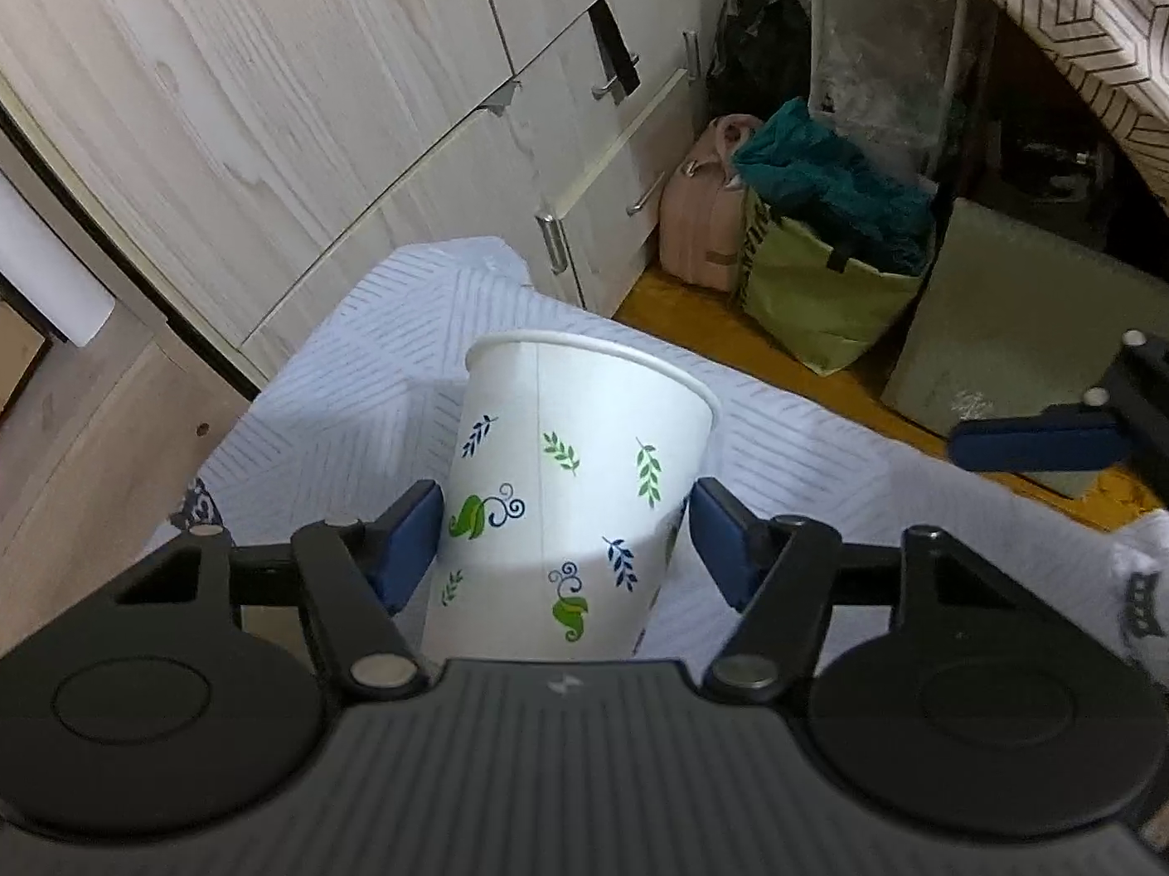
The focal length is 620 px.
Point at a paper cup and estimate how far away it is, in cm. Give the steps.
Pixel: (583, 439)
Endpoints: (445, 488), (678, 526)
Size in the image = √((678 - 445)² + (526 - 488)²) = 236 px
True size ≈ 5.3 cm
Depth = focal length × true size / size in the image = 620 × 5.3 / 236 = 13.9 cm
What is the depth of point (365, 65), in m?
0.441
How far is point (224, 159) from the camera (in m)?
0.378
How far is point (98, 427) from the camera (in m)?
0.389
